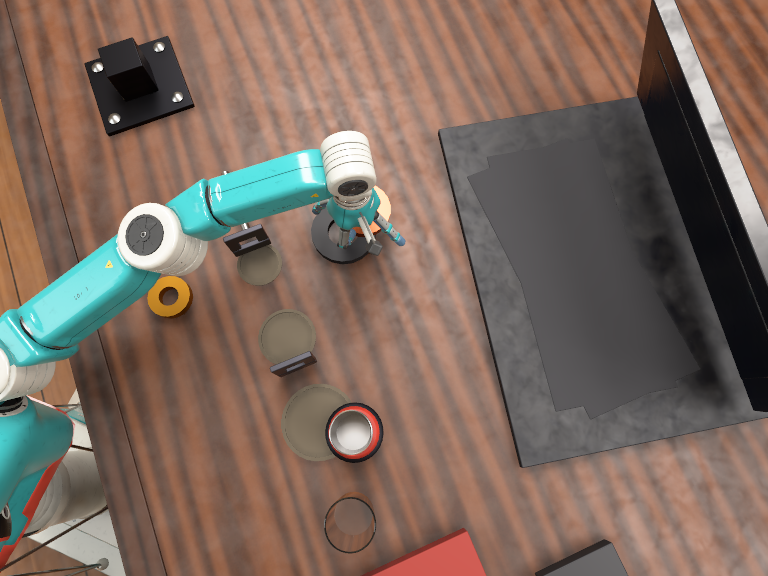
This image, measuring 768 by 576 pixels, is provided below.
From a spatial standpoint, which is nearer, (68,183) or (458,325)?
(458,325)

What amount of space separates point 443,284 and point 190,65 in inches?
27.63

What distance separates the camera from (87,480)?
120.3cm

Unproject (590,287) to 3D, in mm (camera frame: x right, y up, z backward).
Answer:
(376, 1, -953)

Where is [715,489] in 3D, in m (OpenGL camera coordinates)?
(0.559, -0.340, -0.882)

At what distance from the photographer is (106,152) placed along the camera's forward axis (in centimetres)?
104.0

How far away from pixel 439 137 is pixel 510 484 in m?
0.660

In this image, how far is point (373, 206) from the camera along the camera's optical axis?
81.3 centimetres

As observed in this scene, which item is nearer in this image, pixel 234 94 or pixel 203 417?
pixel 203 417

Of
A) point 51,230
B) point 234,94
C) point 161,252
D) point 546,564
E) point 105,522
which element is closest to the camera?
point 161,252

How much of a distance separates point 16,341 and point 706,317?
111.8 cm

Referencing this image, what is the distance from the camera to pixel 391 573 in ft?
2.665

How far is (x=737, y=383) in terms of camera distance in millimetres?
911

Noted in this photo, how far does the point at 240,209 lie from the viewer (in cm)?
70.8

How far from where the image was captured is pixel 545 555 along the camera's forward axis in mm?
853

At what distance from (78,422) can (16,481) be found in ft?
2.264

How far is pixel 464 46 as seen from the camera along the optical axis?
111.4 cm

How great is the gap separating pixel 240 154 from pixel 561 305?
0.682 meters

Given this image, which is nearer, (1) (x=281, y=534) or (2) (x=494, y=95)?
(1) (x=281, y=534)

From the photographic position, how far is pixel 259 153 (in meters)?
1.042

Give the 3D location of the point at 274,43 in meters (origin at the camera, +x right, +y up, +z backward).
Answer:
(-0.233, 0.520, -1.112)

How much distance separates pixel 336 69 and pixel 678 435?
0.951 m

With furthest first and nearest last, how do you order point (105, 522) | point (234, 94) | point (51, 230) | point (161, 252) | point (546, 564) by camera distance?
point (105, 522) → point (234, 94) → point (51, 230) → point (546, 564) → point (161, 252)
